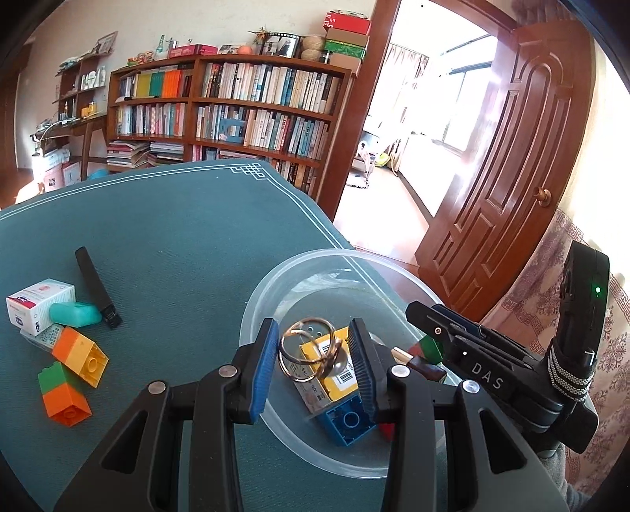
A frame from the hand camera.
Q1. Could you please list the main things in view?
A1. There is a plastic bowl holding assorted items, toy bricks, a small white box, a teal object, a black strip-like object, a bookcase, an open door and black grippers.

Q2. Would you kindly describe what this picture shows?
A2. A black gripper holds metal rings over a clear bowl of small items on a dark green table, with another gripper at the right and a room with shelves and an open door behind.

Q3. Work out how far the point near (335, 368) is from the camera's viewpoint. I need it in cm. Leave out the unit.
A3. 14.4

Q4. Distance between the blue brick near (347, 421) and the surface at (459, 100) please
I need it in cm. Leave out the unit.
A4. 367.1

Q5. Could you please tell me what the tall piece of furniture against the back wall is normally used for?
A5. Storing and displaying books

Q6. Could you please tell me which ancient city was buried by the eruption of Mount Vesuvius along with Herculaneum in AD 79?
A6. Pompeii

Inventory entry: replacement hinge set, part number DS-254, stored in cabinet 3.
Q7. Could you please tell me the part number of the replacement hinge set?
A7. DS-254

